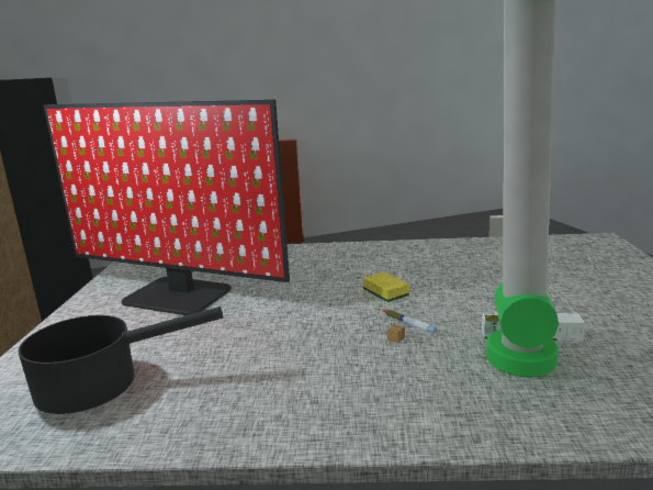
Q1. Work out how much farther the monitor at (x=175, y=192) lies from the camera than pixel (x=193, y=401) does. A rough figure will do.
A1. About 31 cm

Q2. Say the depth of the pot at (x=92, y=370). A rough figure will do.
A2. About 87 cm

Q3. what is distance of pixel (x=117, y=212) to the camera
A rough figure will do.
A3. About 129 cm

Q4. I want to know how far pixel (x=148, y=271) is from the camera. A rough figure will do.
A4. About 148 cm

